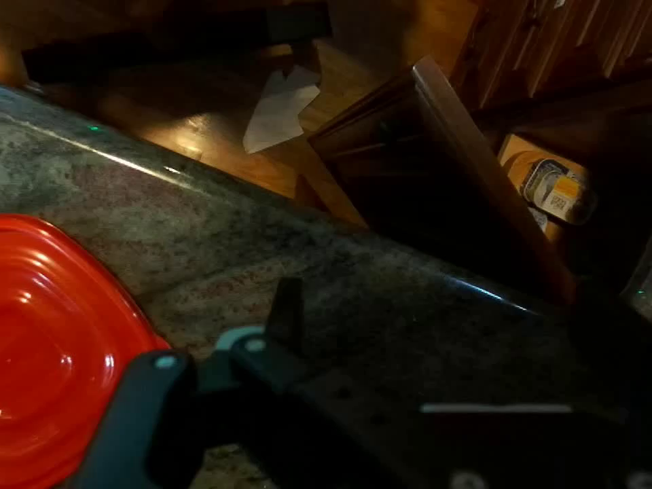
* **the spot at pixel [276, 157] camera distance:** 46.0 inches
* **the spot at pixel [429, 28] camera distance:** 46.2 inches
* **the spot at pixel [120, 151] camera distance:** 12.4 inches
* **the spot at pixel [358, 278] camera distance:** 13.5 inches
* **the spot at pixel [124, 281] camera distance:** 12.8 inches
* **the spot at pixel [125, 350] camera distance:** 12.4 inches
